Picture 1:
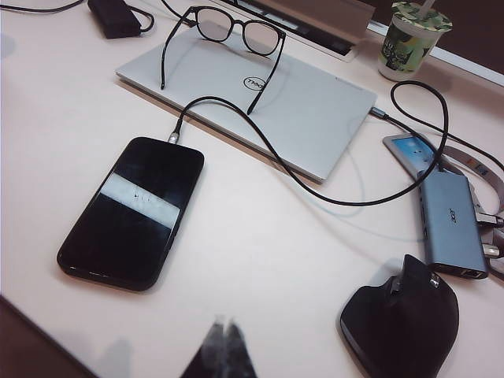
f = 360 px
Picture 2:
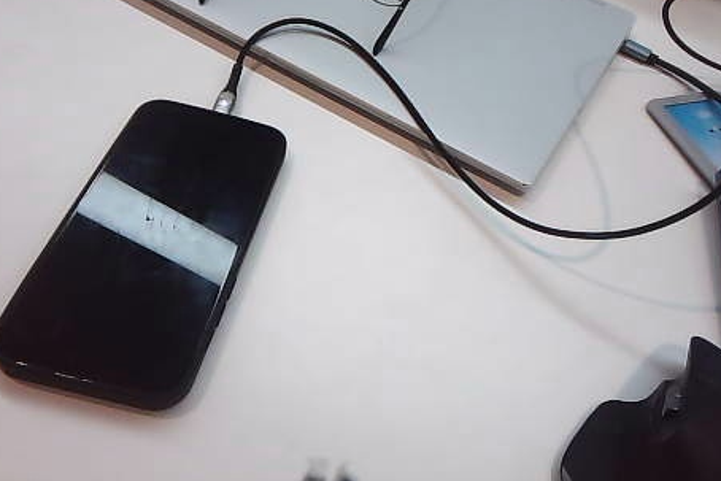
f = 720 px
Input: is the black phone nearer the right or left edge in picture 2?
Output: left
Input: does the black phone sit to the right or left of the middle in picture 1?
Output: left
